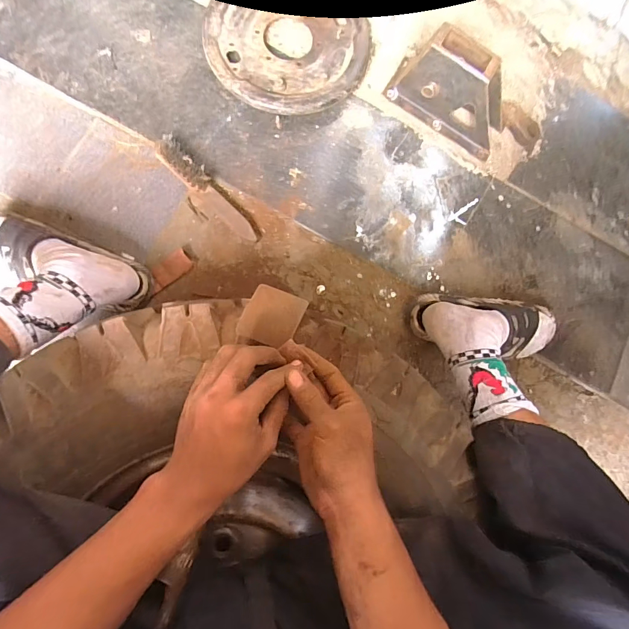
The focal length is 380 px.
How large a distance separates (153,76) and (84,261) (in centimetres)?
36.5

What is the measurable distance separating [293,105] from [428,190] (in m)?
0.29

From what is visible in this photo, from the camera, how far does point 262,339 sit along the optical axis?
1.375 feet

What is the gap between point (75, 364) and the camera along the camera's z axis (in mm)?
439

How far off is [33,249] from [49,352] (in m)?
0.17

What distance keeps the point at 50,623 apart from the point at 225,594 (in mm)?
176

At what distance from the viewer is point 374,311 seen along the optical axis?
2.272 ft

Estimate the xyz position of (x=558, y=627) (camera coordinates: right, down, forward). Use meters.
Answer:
(0.218, 0.279, 0.341)

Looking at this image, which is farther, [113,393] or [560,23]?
[560,23]

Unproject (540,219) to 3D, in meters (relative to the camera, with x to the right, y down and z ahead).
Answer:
(0.438, -0.184, 0.741)

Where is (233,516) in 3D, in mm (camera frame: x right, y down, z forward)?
(-100, 250, 473)

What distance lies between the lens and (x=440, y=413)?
1.622 feet

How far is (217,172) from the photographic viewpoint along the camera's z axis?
66.2 cm

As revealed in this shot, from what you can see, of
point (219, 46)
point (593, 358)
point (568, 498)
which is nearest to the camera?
point (568, 498)

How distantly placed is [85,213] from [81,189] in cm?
4.1

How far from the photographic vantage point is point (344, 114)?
710 millimetres

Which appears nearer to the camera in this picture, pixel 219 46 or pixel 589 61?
pixel 219 46

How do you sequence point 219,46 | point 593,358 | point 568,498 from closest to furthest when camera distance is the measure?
point 568,498
point 219,46
point 593,358

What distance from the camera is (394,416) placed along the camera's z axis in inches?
18.93

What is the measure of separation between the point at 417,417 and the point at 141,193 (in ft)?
1.87

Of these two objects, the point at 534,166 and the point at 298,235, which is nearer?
the point at 298,235

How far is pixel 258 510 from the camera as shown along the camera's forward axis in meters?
0.48

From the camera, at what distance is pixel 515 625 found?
0.36 m
